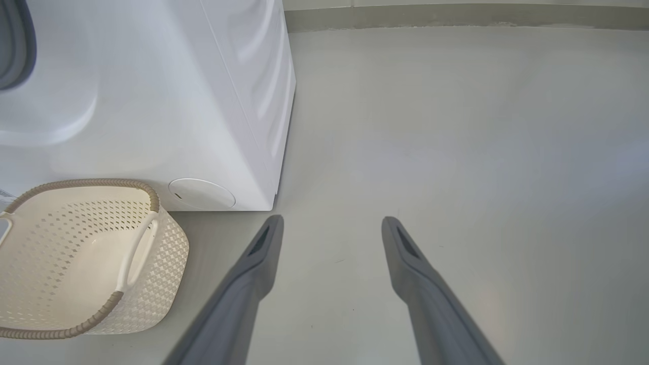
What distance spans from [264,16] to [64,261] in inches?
23.02

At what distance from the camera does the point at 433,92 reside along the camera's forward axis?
0.667 meters

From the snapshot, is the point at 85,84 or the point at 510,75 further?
the point at 510,75

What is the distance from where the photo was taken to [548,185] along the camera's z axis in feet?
1.543

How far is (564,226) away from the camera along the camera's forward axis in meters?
0.420

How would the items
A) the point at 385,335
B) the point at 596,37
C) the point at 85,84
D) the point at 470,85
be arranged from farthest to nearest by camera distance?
the point at 596,37 > the point at 470,85 > the point at 385,335 > the point at 85,84

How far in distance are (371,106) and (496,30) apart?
61.0cm

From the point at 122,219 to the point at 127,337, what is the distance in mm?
208

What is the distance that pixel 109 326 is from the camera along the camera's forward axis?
283 mm

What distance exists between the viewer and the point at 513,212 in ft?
1.462

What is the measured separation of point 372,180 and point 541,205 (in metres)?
0.313

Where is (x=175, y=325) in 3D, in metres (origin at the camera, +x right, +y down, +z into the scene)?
(-0.237, 0.226, 0.381)

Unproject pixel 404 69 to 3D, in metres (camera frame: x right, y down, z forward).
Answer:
(0.241, -0.342, 0.742)

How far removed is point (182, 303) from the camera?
15.75 inches

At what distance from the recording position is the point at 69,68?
0.244 metres

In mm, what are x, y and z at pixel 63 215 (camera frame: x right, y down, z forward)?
(-478, 59, 429)

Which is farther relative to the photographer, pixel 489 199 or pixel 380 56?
pixel 380 56

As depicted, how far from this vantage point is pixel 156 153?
0.334 m

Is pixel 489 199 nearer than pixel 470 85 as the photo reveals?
Yes

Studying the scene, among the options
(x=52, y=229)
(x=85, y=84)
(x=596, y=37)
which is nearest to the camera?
(x=85, y=84)

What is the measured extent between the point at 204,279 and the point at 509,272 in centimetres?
50.3

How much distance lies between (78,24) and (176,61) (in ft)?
0.275

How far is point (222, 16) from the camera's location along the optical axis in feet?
0.899
